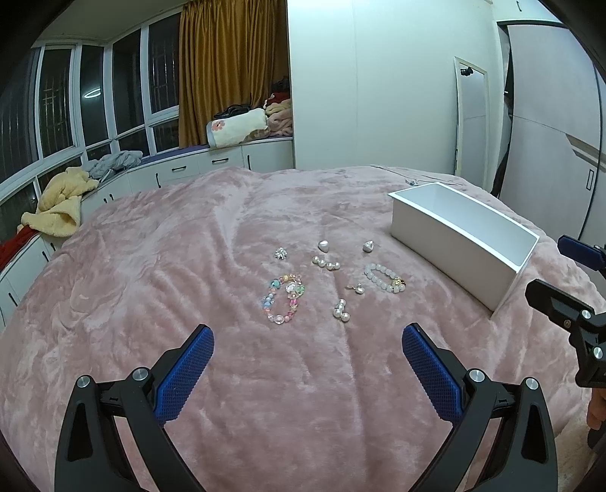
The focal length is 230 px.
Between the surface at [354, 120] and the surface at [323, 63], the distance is 40 centimeters.
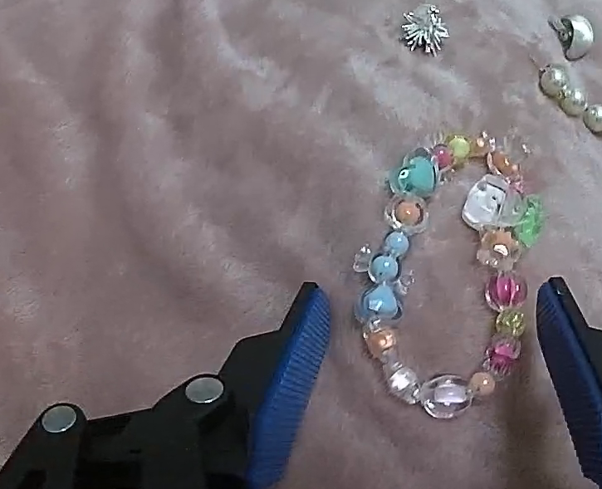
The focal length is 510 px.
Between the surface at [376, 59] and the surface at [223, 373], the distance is 13 centimeters.
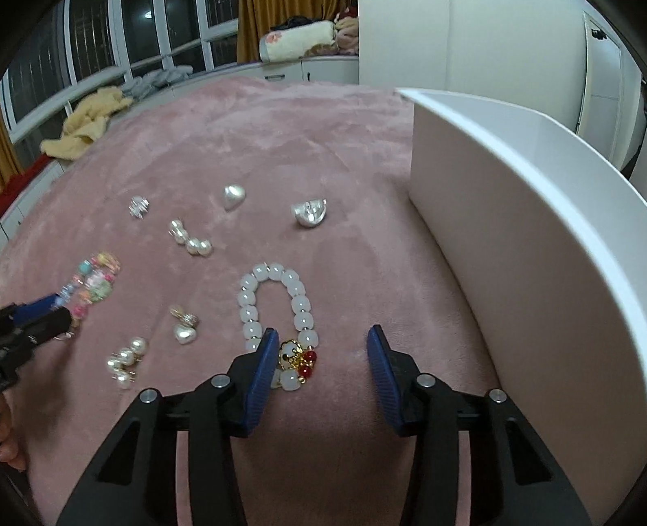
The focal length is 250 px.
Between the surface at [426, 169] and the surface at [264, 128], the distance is 23 centimeters.
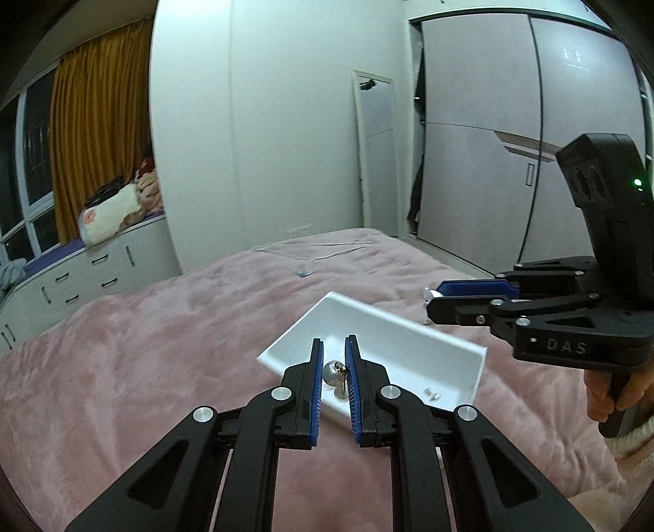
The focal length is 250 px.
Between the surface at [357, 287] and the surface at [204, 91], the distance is 110 centimeters.
